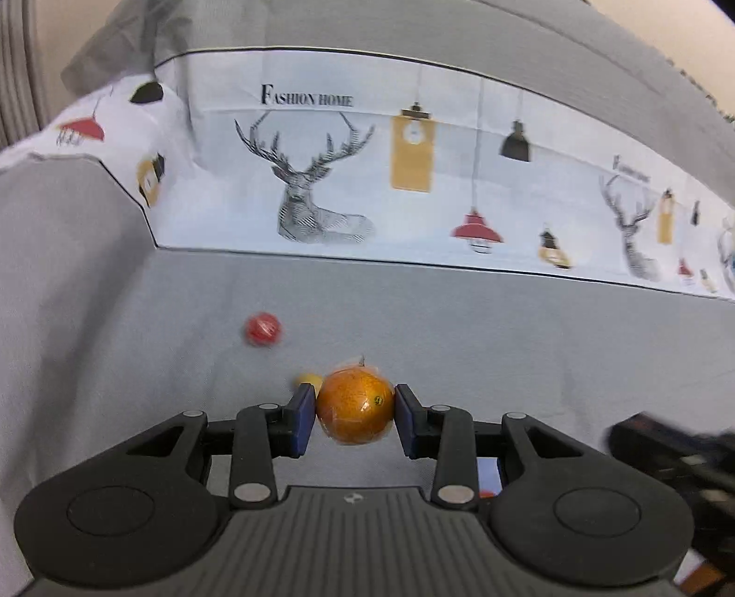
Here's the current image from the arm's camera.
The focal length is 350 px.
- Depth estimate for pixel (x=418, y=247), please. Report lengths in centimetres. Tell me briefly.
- Pixel (x=418, y=247) has a depth from the camera of 44.4 centimetres.
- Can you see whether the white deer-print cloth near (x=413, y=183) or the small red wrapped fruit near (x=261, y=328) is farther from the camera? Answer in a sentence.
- Of the white deer-print cloth near (x=413, y=183) and the small red wrapped fruit near (x=261, y=328), the one with the larger depth is the white deer-print cloth.
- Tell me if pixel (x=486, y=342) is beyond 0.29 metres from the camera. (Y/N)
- Y
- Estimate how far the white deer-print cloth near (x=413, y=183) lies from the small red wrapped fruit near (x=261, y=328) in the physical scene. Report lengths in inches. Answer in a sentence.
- A straight line from the small red wrapped fruit near (x=261, y=328) to the white deer-print cloth near (x=413, y=183) would be 11.8 inches long.
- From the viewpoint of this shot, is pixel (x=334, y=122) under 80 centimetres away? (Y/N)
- Y
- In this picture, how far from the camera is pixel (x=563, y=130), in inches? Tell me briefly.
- The depth of pixel (x=563, y=130) is 18.2 inches.
